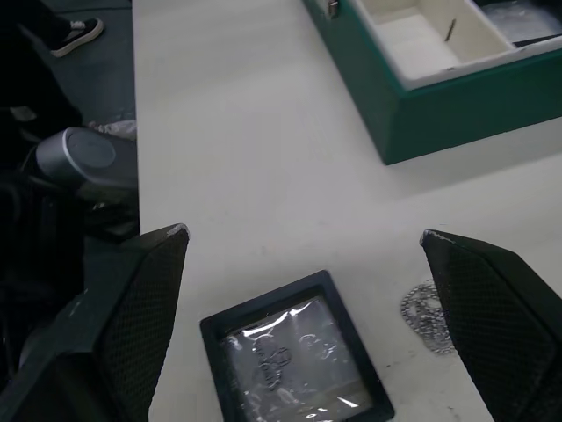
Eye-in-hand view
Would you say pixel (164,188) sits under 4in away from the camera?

nope

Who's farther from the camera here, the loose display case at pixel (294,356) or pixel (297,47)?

It would be pixel (297,47).

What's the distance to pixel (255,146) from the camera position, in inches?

The camera is 9.3in from pixel (255,146).

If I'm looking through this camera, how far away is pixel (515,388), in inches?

Pixel (515,388) sits about 2.6in away.

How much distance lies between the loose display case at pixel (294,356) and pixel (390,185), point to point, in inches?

Somewhere around 4.5in.

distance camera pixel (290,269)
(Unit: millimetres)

About 195mm.

